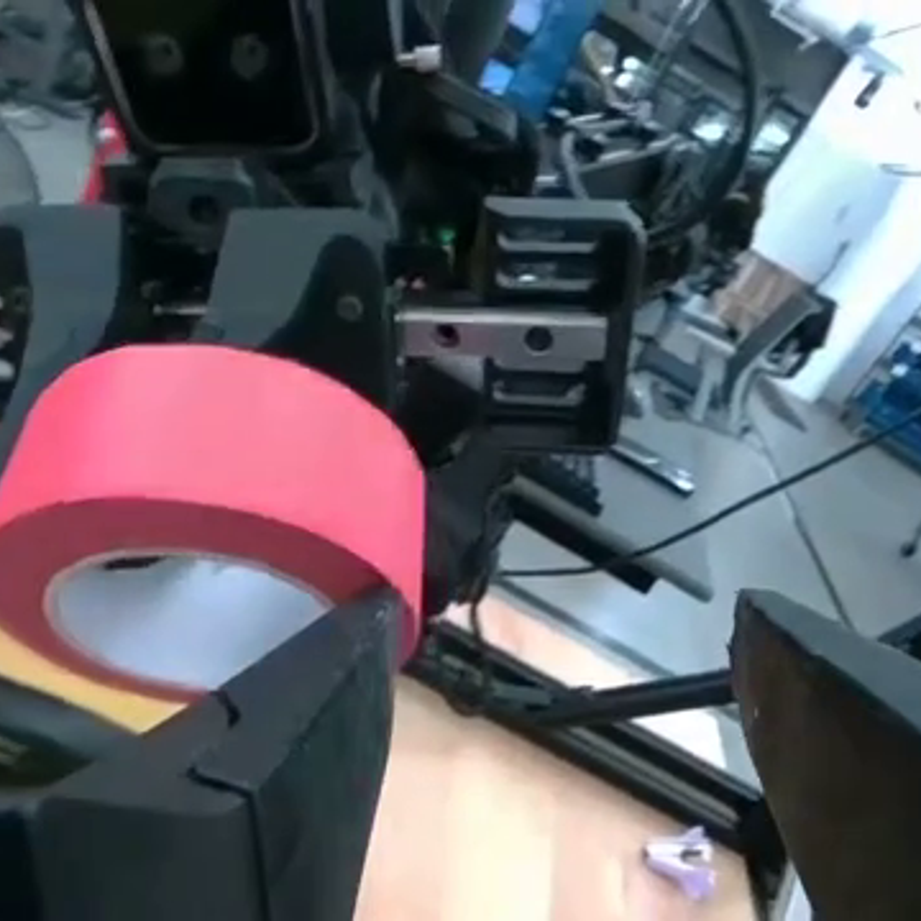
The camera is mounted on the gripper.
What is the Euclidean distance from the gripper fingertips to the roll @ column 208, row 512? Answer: The gap is 46 millimetres.
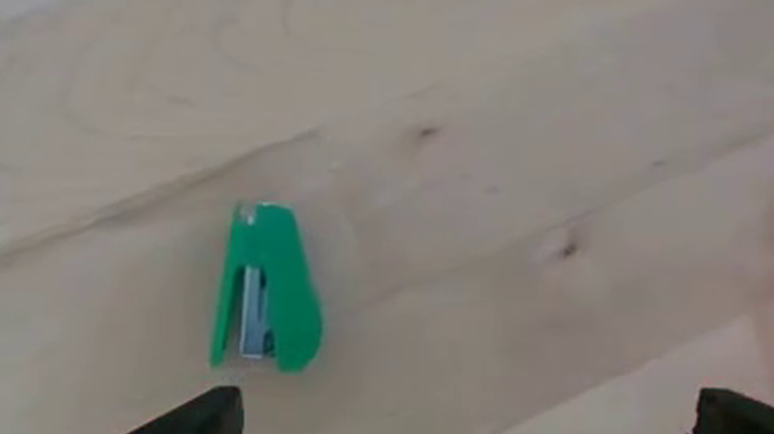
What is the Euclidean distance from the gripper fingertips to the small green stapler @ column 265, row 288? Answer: The gap is 61 millimetres.
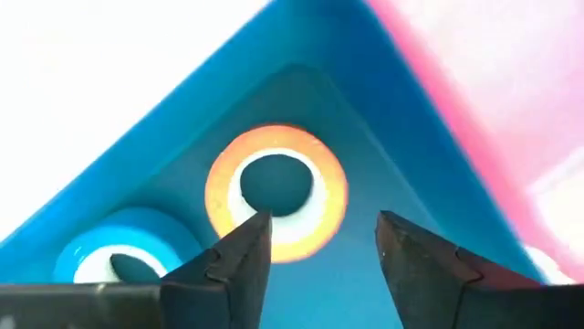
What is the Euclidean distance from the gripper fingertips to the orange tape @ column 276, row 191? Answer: The gap is 51 millimetres.
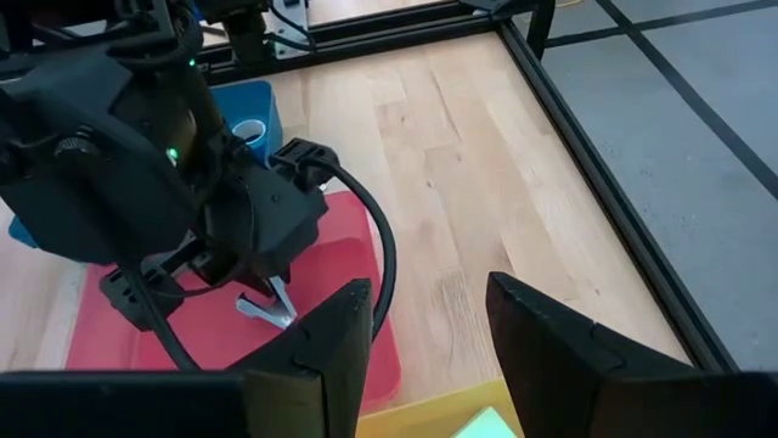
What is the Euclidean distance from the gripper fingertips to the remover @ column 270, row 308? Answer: The gap is 287 millimetres.
